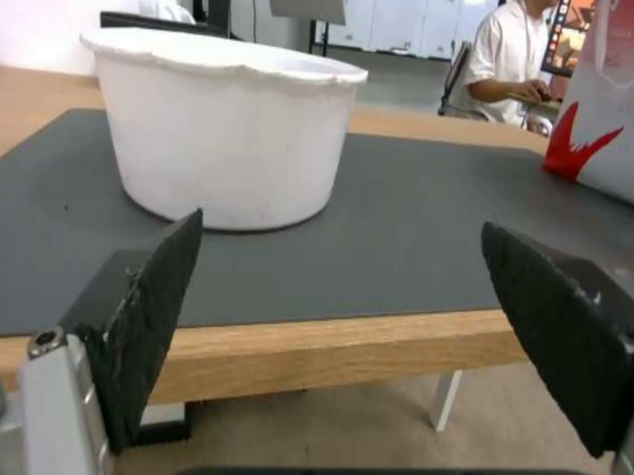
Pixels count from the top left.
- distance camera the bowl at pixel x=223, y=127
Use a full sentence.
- The bowl at pixel x=223, y=127 has a depth from the camera of 257 millimetres.
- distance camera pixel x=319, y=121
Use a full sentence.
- Pixel x=319, y=121 has a depth from the camera of 290 millimetres.
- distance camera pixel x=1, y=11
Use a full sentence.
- Pixel x=1, y=11 has a depth from the camera of 659 millimetres.
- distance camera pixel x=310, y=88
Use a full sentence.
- Pixel x=310, y=88 has a depth from the camera of 267 millimetres.
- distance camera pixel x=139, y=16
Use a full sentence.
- Pixel x=139, y=16 has a depth from the camera of 627 millimetres.
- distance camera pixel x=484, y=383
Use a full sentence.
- Pixel x=484, y=383 has a depth from the camera of 1425 millimetres.
